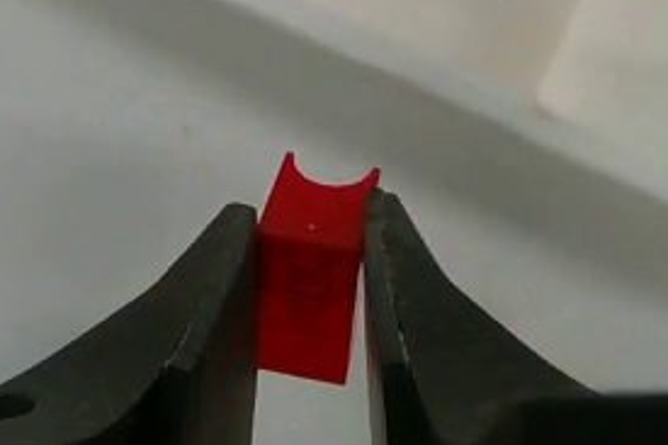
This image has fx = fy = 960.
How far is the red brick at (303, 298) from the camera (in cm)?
16.3
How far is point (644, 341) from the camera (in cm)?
26.0
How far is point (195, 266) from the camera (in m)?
0.116
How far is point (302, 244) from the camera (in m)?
0.151
